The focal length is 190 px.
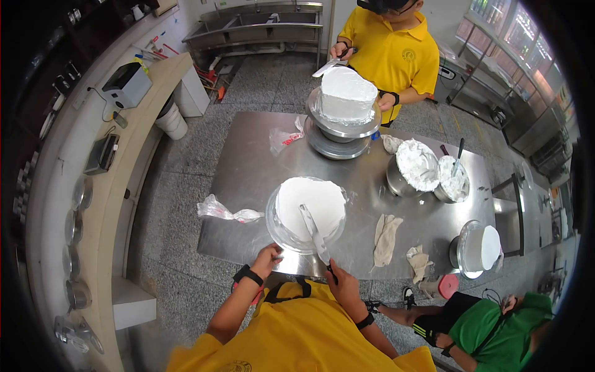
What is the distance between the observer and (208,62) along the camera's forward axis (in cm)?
207.0

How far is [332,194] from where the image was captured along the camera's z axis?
1.944 ft

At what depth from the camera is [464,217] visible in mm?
746

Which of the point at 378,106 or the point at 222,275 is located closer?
the point at 378,106

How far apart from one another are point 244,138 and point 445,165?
101.9 centimetres

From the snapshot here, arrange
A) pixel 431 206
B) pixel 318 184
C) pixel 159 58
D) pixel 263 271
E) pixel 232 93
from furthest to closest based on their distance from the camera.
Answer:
pixel 232 93 > pixel 159 58 > pixel 431 206 > pixel 318 184 > pixel 263 271

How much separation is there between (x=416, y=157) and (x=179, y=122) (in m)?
2.106

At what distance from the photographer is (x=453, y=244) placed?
0.684m

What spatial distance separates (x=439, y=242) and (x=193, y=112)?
238.5 centimetres

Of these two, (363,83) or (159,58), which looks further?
(159,58)

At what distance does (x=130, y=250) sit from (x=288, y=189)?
6.488ft

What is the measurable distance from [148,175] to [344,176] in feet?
6.574

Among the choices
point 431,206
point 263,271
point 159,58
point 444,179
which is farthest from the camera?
point 159,58

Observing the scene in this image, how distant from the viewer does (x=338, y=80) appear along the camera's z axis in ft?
1.858

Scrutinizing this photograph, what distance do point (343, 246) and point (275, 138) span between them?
0.560 metres

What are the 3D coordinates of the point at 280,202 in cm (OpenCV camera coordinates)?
(-4.2, 5.3, 59.0)

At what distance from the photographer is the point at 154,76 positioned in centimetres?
116.0

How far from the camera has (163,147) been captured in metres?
1.742

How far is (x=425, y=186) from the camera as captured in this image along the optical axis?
23.54 inches

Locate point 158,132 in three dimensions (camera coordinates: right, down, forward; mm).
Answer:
(-1492, -586, 1647)

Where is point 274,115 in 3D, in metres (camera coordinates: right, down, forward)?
(-0.105, -0.370, 0.954)

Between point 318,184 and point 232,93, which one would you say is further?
point 232,93

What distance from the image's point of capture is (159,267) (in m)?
1.344
